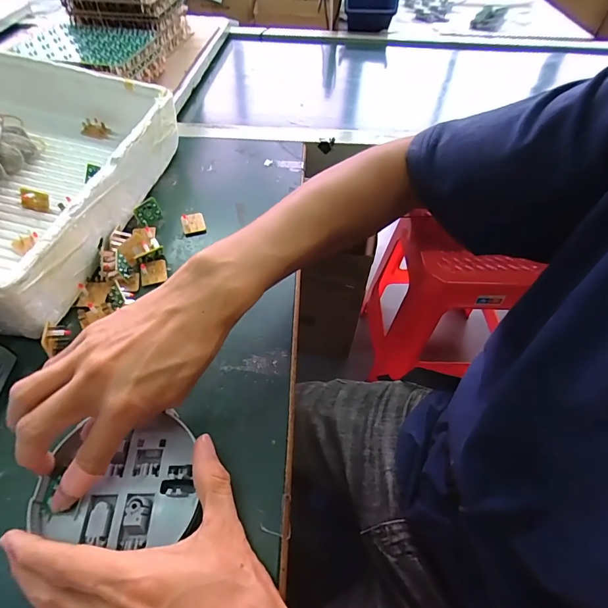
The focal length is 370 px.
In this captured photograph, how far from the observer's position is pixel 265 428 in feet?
0.95

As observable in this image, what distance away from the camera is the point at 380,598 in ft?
1.30

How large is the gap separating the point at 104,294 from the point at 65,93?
0.975ft

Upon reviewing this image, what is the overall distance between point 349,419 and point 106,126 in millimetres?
511

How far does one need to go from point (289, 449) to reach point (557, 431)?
7.51 inches

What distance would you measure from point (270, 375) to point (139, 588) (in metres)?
0.16

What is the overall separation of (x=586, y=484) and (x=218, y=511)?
236 mm

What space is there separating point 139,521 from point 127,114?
0.46 m

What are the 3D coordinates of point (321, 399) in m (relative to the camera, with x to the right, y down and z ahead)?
(0.026, 0.141, 0.545)

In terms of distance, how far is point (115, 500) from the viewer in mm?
244

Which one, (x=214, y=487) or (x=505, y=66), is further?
(x=505, y=66)

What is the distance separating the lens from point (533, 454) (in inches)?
10.89

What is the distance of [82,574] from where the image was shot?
0.607 ft

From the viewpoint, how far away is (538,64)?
0.91m

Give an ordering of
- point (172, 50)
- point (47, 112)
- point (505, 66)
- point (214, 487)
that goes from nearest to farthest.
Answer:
point (214, 487) < point (47, 112) < point (172, 50) < point (505, 66)

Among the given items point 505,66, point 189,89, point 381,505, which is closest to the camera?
point 381,505

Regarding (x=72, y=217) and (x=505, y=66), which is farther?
(x=505, y=66)

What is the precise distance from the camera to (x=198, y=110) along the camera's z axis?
0.66 meters

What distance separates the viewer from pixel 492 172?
0.28 metres

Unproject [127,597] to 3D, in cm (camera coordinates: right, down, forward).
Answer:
(-8.6, 14.3, 17.9)

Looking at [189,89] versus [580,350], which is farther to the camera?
[189,89]

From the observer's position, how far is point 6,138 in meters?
0.41

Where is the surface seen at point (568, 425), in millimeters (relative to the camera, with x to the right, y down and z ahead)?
(180, 82, 250)
